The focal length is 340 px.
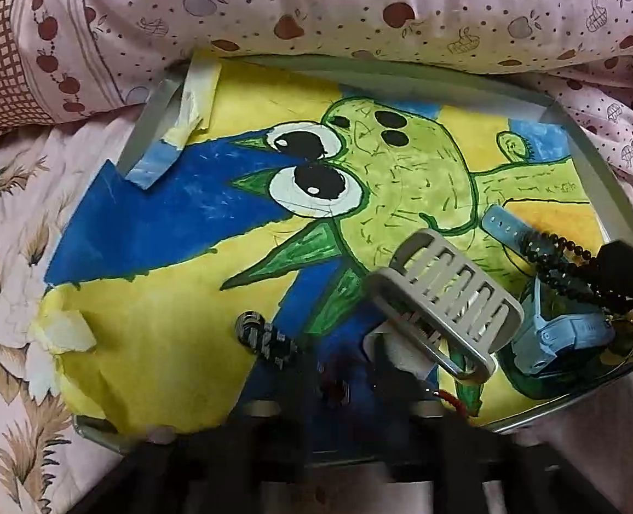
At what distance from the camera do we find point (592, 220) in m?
0.199

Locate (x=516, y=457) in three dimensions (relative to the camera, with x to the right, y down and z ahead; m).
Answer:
(0.047, 0.049, 0.060)

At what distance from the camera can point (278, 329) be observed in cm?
14.4

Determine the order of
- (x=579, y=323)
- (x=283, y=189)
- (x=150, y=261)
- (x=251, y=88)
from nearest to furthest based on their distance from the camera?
(x=579, y=323) < (x=150, y=261) < (x=283, y=189) < (x=251, y=88)

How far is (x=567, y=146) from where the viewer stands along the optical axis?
9.04 inches

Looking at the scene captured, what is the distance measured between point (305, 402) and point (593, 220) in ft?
0.848

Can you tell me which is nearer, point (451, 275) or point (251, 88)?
point (451, 275)

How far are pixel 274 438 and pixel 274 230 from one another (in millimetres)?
113

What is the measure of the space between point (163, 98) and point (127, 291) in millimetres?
133

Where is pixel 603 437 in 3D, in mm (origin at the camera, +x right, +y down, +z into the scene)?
(157, 102, 115)

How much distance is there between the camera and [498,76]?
231mm

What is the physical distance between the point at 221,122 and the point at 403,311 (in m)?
0.172

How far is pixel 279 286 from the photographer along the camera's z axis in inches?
6.17

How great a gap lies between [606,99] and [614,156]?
6.1 cm

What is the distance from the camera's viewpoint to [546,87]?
0.234 meters

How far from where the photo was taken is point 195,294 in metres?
0.150

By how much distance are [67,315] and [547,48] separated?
30.0cm

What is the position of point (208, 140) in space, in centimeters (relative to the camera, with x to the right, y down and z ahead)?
(-7.2, -7.6, 20.5)

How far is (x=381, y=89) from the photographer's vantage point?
0.236 metres

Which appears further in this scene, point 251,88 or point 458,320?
point 251,88

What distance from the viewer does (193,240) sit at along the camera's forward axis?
0.165 metres

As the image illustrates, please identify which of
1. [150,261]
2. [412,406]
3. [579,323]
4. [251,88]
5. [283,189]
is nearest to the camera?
[412,406]

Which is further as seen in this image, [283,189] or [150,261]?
[283,189]
